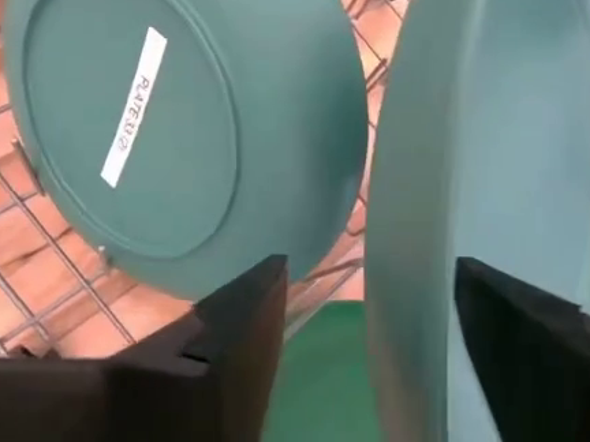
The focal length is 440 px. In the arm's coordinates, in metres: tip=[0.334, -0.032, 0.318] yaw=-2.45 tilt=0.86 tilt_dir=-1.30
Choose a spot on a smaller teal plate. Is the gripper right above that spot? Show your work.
Smaller teal plate: at (182, 123)
Where the gripper would land: (369, 277)
Error right in the image ≈ -0.042 m
Error up in the image ≈ 0.096 m
Image right, in the arm's axes = (cos(yaw), sin(yaw)) = (cos(-2.45), sin(-2.45)) = (-0.770, -0.638)
Image up, in the arm's axes = (-sin(yaw), cos(yaw)) = (0.638, -0.770)
Move = error right × image right + error up × image up = -0.042 × (-0.770, -0.638) + 0.096 × (0.638, -0.770) = (0.094, -0.047) m
Target = tip + move = (0.334, -0.032) + (0.094, -0.047) = (0.428, -0.079) m
Distance to move = √(0.094² + (-0.047)²) = 0.105 m
Lined up (within 0.02 m)? 0.105 ≥ 0.02, so no
